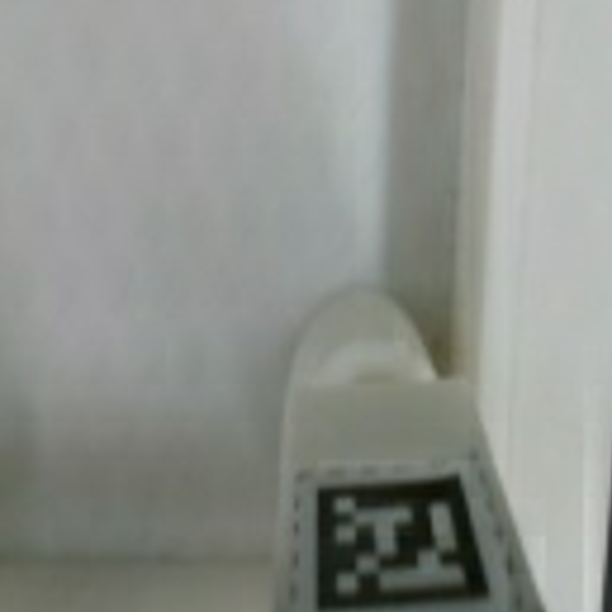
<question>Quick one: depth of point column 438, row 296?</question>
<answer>16.0cm</answer>
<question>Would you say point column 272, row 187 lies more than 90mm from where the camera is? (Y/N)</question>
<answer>Y</answer>
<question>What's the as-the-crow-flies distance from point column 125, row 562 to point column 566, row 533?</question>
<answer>9.3cm</answer>
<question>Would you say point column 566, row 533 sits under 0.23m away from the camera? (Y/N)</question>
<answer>Y</answer>
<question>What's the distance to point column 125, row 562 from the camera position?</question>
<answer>16.5cm</answer>
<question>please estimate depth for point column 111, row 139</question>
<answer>15.4cm</answer>
